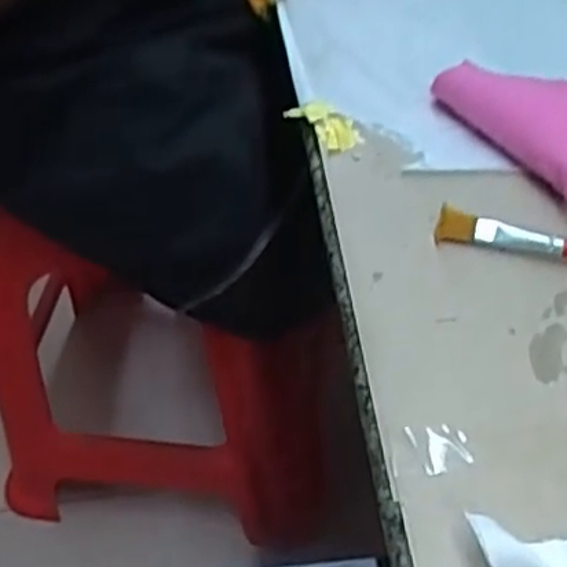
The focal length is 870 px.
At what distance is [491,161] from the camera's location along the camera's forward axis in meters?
0.370

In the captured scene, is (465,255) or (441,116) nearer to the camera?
(465,255)

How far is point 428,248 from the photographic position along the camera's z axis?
33.9cm

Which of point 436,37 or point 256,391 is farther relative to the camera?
point 256,391

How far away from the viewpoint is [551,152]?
352 mm

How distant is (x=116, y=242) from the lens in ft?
2.106

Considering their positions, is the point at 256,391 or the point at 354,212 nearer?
the point at 354,212

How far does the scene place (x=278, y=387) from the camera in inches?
49.85

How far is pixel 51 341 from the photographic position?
1.264 m

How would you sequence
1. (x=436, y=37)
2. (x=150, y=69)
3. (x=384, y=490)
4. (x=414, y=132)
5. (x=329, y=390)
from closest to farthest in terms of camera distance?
(x=384, y=490) → (x=414, y=132) → (x=436, y=37) → (x=150, y=69) → (x=329, y=390)

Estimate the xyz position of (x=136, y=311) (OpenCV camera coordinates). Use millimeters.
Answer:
(-215, 41, 1277)

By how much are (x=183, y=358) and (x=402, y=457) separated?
1040 mm

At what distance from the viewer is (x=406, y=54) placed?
1.395 feet

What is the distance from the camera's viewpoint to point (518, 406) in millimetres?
290

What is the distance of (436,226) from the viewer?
13.42 inches

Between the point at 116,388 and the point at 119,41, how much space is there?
783 mm

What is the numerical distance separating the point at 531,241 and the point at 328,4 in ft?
0.696

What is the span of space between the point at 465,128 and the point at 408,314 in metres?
0.113

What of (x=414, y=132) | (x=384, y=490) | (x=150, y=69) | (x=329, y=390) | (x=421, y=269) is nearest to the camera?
(x=384, y=490)

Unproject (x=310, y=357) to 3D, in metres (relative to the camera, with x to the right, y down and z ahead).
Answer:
(0.038, 0.104, 1.230)

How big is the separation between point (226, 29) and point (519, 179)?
352mm

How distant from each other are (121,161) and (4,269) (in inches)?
9.76

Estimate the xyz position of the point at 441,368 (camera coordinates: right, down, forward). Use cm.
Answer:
(5.4, 2.9, 30.0)
